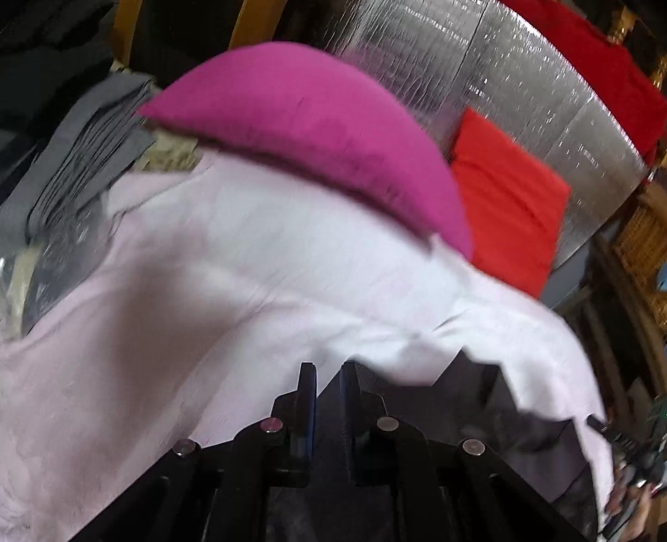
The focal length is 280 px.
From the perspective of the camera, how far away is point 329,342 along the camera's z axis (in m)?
0.29

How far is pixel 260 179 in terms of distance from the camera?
29.7 centimetres

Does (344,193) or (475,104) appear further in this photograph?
(475,104)

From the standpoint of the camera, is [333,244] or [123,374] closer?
[123,374]

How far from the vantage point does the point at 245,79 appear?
0.22 m

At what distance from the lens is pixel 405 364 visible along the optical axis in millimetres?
300

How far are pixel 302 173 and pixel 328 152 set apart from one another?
0.07m

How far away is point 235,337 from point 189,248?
0.392 ft

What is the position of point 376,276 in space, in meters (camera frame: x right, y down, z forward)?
(0.049, 0.006, 0.320)

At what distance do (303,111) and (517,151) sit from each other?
59.8 centimetres

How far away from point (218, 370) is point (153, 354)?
6.3cm

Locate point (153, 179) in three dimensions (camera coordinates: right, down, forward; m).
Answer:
(-0.194, -0.105, 0.251)

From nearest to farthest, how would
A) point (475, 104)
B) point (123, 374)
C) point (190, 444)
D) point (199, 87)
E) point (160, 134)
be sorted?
point (190, 444)
point (123, 374)
point (199, 87)
point (160, 134)
point (475, 104)

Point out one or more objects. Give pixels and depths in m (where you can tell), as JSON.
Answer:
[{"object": "red cushion", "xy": [509, 199], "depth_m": 0.548}, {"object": "wicker basket", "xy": [656, 263]}, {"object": "silver quilted panel", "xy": [509, 75]}, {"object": "dark grey-black jacket", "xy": [500, 423], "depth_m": 0.249}, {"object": "magenta pillow", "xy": [317, 126], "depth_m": 0.237}]

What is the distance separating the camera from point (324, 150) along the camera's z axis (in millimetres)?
246

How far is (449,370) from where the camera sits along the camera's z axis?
0.28 metres

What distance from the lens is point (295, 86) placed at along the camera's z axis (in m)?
0.23

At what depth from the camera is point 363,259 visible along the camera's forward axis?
1.036 feet
